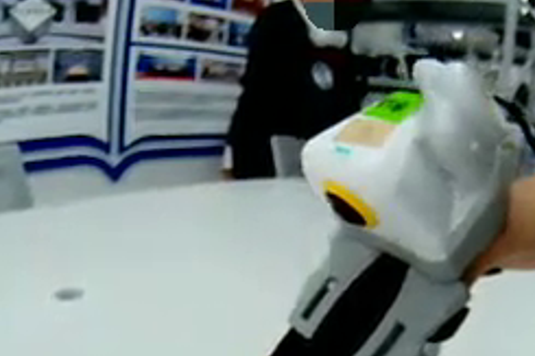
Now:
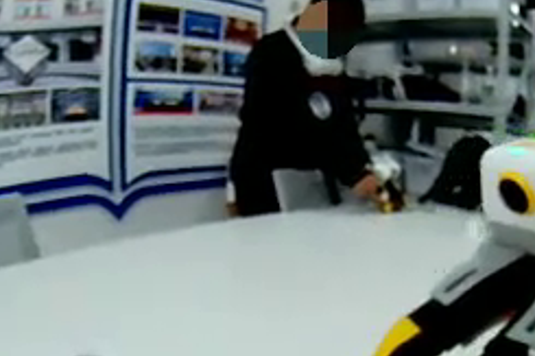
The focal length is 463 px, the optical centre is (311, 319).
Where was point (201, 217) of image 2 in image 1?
[197, 179]
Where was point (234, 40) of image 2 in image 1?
[241, 10]
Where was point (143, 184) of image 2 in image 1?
[140, 148]
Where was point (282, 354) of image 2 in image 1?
[268, 299]
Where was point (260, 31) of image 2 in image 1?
[267, 2]
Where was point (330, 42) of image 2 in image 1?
[337, 14]
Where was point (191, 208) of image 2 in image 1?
[187, 173]
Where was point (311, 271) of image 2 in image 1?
[302, 230]
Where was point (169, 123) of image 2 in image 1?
[170, 89]
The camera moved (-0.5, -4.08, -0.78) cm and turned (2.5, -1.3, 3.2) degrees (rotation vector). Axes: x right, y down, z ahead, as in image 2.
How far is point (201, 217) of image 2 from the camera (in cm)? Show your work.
Match in image 1: (197, 179)
Lens distortion: too large to triangulate
Estimated depth ~ 267.5 cm
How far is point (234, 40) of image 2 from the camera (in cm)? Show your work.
Match in image 1: (241, 10)
Lens distortion: too large to triangulate
Estimated depth ~ 238.4 cm
